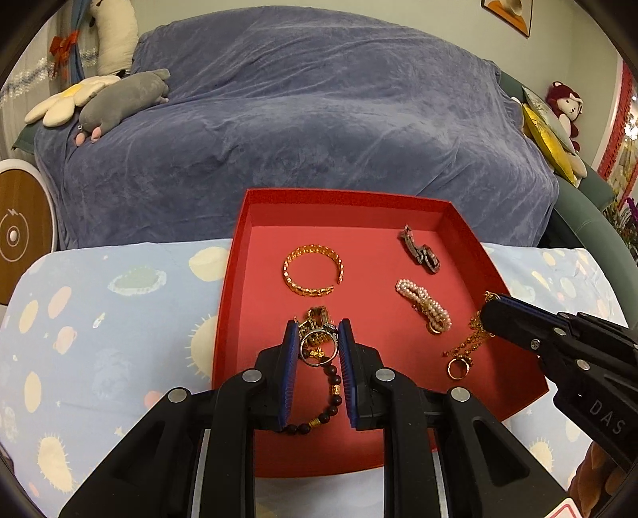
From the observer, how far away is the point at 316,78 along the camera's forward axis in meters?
0.76

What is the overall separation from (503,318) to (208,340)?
8.03 inches

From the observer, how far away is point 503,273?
0.26 metres

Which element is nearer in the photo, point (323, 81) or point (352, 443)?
point (352, 443)

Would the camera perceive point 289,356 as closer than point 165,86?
Yes

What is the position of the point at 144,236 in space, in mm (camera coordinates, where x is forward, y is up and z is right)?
(686, 106, -600)

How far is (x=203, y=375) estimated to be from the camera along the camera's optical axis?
0.16m

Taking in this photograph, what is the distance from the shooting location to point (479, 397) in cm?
16.1

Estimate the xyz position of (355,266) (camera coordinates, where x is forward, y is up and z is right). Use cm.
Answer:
(24.9, 0.2, 3.5)

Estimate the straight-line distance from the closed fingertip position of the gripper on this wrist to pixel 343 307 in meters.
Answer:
0.09

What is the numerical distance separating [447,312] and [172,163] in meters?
0.73

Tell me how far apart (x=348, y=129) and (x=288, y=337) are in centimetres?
65.2

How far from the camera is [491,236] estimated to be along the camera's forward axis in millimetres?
783

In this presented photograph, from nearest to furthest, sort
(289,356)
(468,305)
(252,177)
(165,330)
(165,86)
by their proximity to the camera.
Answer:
(289,356), (165,330), (468,305), (252,177), (165,86)

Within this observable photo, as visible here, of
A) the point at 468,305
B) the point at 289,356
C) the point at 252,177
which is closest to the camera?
the point at 289,356

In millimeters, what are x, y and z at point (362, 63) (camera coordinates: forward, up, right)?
(759, 857, 176)

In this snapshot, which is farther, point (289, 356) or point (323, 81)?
point (323, 81)

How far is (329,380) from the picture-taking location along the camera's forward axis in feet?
0.55

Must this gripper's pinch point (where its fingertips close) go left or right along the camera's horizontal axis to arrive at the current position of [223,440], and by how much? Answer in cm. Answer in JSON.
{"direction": "left", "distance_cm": 2.5}

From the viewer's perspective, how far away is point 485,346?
196 millimetres

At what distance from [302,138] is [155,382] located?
0.63 m

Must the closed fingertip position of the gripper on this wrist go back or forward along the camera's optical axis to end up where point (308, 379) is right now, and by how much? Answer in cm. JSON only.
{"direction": "forward", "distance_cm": 3.8}

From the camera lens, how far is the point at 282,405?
7.1 centimetres

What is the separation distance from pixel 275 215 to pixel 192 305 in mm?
129

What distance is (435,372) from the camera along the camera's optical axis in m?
0.18

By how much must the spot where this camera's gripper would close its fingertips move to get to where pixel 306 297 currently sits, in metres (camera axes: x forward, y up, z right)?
(0.088, 0.009, -0.012)

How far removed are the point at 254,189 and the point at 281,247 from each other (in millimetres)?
66
